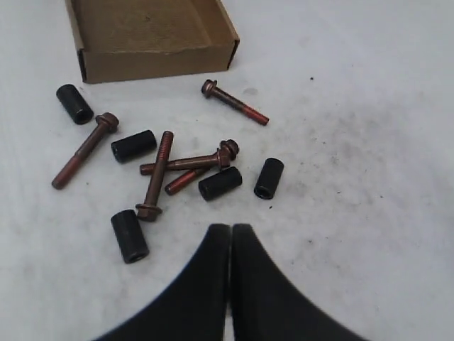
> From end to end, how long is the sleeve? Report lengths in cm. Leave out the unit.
3.6
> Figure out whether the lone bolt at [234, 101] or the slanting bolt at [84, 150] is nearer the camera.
slanting bolt
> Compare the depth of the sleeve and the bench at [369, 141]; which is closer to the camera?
sleeve
